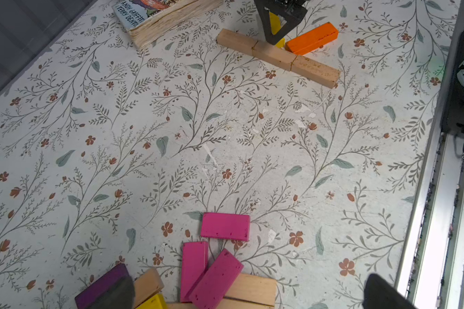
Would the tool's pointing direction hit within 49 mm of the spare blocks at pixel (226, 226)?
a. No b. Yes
a. No
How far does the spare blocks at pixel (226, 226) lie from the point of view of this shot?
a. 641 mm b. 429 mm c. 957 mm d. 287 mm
d. 287 mm
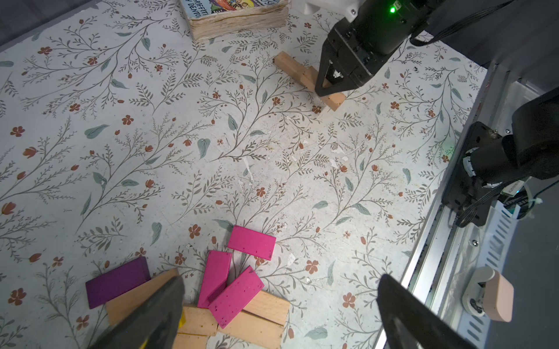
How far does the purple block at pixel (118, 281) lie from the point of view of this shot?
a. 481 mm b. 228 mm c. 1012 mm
b. 228 mm
